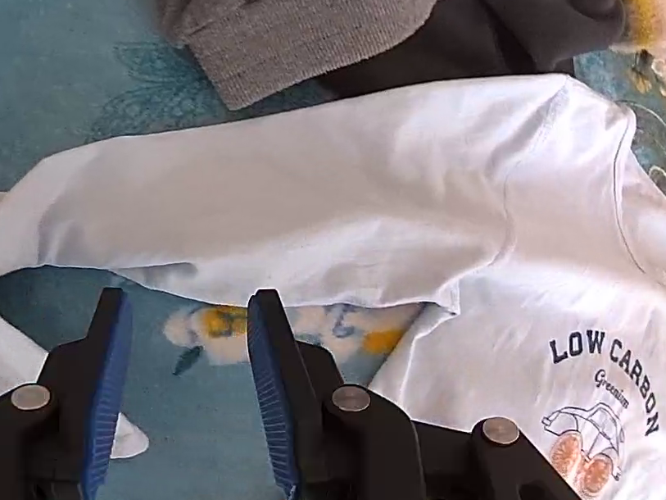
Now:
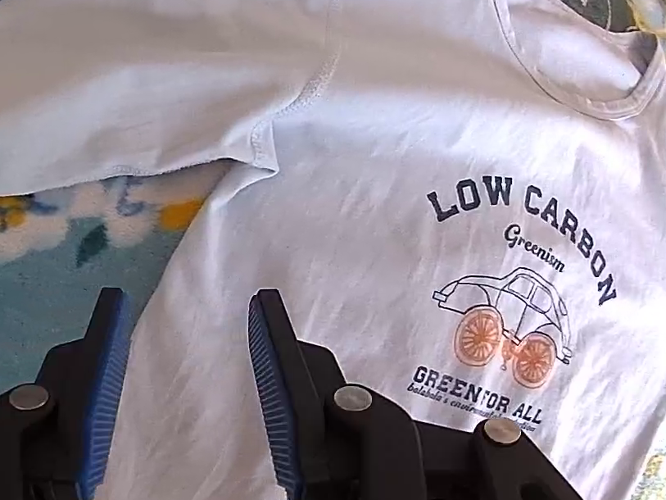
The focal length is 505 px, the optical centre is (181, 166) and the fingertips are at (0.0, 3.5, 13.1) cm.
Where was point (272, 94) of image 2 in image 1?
[476, 258]
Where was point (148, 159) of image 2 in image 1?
[374, 295]
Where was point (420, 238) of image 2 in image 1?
[541, 375]
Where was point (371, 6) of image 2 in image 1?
[533, 183]
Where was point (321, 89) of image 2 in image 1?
[506, 258]
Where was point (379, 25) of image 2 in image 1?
[538, 201]
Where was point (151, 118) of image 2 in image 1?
[380, 261]
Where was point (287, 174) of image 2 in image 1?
[462, 317]
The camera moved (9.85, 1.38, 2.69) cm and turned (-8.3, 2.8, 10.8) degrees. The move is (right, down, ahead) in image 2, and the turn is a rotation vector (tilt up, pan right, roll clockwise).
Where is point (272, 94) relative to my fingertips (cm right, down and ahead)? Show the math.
Same point in image 1: (476, 258)
Lens distortion: too large to triangulate
Estimated depth ≈ 19.3 cm
Right of the camera = (x − centre x) × depth ÷ focal length = (272 − 181) × 19.3 ÷ 505 = 3.5 cm
Down from the camera = (y − centre y) × depth ÷ focal length = (94 − 166) × 19.3 ÷ 505 = -2.8 cm
Offset = (right, down, depth) − fingertips = (3.5, -2.8, 19.3) − (0.0, 3.5, 13.1) = (3.5, -6.3, 6.2) cm
If I closed now, would that point be between the fingertips? no
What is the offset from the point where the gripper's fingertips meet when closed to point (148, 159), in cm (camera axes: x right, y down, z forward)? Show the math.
Same point in image 1: (374, 295)
Lens distortion: too large to triangulate
Estimated depth ≈ 20.1 cm
Right of the camera = (x − centre x) × depth ÷ focal length = (148 − 181) × 20.1 ÷ 505 = -1.3 cm
Down from the camera = (y − centre y) × depth ÷ focal length = (159 − 166) × 20.1 ÷ 505 = -0.3 cm
Offset = (right, down, depth) − fingertips = (-1.3, -0.3, 20.1) − (0.0, 3.5, 13.1) = (-1.3, -3.8, 7.0) cm
If I closed now, would that point be between the fingertips? no
